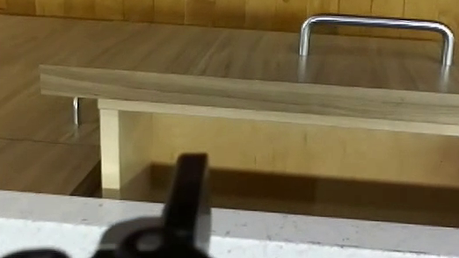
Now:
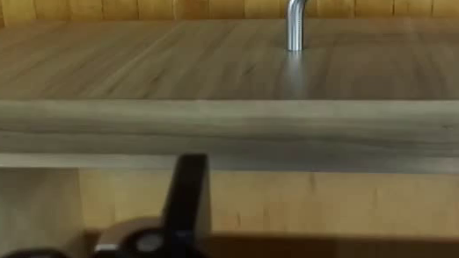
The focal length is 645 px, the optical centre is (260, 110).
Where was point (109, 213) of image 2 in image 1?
[169, 152]
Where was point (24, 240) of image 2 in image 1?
[125, 159]
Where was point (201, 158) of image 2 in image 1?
on the gripper
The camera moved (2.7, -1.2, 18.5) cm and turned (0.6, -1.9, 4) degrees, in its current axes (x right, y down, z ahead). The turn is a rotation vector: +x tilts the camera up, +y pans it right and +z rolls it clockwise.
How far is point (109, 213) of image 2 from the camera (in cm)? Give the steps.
Same point in image 1: (169, 152)
Lens distortion: small
Without the rotation = (169, 152) rotated by (-0.6, 1.9, -4) degrees = (194, 164)
Disparity in x = 194 − 109 = 85 px
Pixels from centre = 194 − 260 = -66 px
Depth = (focal length × move right − pixels from centre × move ahead) / disparity = (645 × 2.7 − (-66) × 18.5) / 85 = (1741.5 − (-1221)) / 85 = 2962.5 / 85 = 34.9 cm
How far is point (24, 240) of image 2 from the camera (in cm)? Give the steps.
Same point in image 1: (125, 159)
Lens distortion: small
Without the rotation = (125, 159) rotated by (-0.6, 1.9, -4) degrees = (151, 174)
Disparity in x = 151 − 24 = 127 px
Pixels from centre = 151 − 260 = -109 px
Depth = (focal length × move right − pixels from centre × move ahead) / disparity = (645 × 2.7 − (-109) × 18.5) / 127 = (1741.5 − (-2016.5)) / 127 = 3758 / 127 = 29.6 cm
